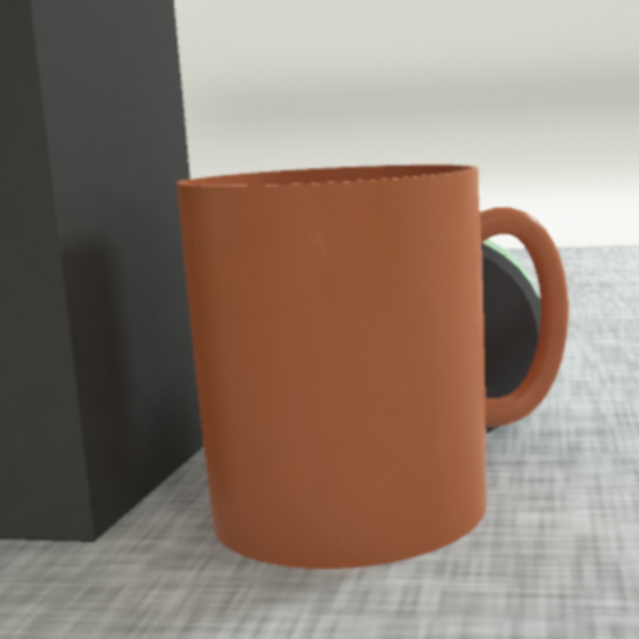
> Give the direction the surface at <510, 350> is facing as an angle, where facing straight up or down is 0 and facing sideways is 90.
90 deg
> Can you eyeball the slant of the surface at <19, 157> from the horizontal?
90 deg
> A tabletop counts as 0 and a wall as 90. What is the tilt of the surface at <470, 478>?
89 deg
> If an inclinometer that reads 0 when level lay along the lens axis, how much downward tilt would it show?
11 deg
